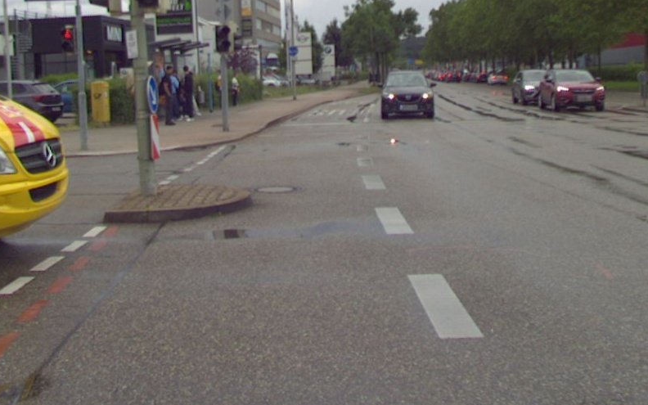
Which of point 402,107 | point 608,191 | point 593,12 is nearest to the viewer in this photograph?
point 608,191

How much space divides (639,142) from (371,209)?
29.2 ft

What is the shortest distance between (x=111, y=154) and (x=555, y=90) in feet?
62.4

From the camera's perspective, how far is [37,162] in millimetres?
7326

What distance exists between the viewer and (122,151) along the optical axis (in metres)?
17.6

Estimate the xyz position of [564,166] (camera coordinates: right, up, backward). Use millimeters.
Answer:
(3446, 515, -11946)

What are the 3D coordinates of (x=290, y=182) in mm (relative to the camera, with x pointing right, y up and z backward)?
(-452, 256, -10748)

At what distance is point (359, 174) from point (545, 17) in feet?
193

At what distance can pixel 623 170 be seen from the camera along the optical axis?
443 inches

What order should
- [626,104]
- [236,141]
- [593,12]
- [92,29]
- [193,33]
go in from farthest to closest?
[92,29] → [593,12] → [193,33] → [626,104] → [236,141]

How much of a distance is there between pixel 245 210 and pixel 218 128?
50.0 ft

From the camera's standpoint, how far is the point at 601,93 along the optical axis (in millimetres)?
30059

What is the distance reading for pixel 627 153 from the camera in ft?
44.4

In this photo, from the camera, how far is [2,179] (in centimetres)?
646

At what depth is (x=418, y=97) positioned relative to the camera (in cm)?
2806

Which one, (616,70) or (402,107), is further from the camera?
(616,70)

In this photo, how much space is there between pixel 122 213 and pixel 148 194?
2.41 ft

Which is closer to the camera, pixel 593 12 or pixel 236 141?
pixel 236 141

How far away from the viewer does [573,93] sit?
99.0 ft

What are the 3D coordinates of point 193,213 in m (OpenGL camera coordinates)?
(-1.38, -0.11, -8.60)

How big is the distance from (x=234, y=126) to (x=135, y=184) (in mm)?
13500

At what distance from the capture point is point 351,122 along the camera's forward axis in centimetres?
2648

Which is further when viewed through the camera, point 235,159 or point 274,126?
point 274,126
